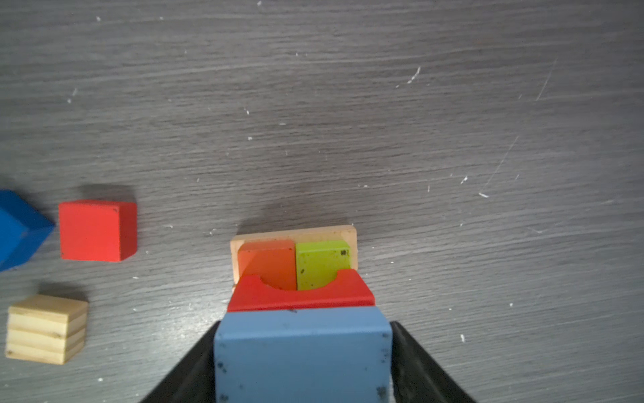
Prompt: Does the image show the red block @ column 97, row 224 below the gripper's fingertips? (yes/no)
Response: No.

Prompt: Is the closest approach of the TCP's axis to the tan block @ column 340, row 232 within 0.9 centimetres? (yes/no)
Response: no

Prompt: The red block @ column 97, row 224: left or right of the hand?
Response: Left, I think.

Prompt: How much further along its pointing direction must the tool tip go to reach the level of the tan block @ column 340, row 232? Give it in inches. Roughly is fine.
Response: About 2 inches, forward only.

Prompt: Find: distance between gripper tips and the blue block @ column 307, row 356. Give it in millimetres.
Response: It's 20 millimetres.

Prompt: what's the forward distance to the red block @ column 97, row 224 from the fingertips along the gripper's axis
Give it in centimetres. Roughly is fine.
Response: It's 4 centimetres.

